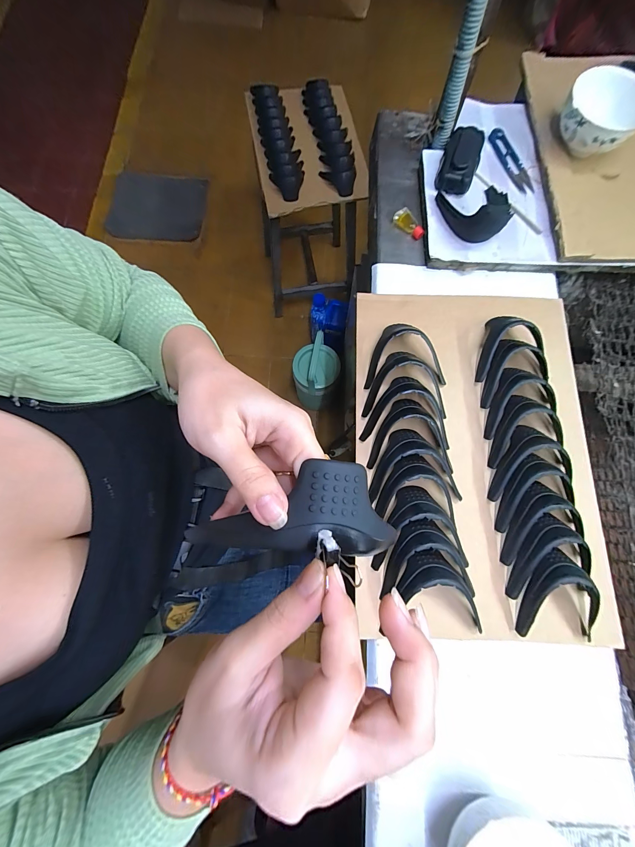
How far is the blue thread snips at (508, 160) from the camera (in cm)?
46.5
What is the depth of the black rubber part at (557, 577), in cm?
32.0
